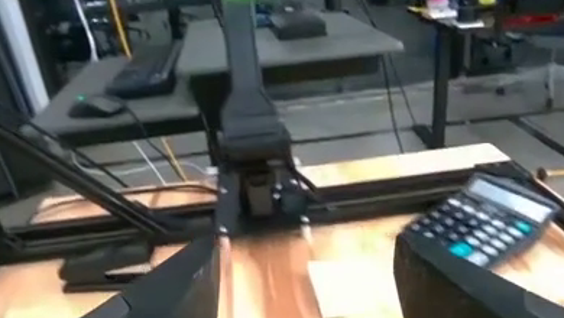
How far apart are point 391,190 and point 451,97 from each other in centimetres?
308.3

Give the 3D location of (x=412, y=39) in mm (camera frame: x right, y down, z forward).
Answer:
(974, -887, 3537)

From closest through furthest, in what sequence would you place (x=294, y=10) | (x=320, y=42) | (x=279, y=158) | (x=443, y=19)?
(x=279, y=158) → (x=320, y=42) → (x=294, y=10) → (x=443, y=19)

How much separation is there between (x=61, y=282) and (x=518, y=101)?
3394 mm

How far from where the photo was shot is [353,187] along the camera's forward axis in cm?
68.9

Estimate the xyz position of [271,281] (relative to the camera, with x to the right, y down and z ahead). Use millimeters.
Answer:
(-13, 142, 538)

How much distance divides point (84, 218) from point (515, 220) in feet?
1.864

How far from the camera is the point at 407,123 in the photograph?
3.109 m

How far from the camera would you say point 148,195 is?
29.56 inches

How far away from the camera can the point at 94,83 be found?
1130mm

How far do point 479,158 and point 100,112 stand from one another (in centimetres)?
70.3

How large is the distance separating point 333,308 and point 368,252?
10.7 cm

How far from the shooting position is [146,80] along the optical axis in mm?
1039

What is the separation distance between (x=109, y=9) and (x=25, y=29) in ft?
1.863

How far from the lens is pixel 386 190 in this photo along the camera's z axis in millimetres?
677

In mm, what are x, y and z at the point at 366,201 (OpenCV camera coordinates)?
(117, 59, 652)

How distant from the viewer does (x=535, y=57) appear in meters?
3.579

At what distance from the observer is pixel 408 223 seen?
0.596 metres

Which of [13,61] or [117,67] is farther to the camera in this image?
[13,61]

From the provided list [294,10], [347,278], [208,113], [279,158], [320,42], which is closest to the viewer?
[347,278]

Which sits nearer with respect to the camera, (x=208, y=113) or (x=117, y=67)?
(x=208, y=113)

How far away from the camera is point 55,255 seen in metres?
0.607

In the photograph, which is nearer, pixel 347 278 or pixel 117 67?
pixel 347 278
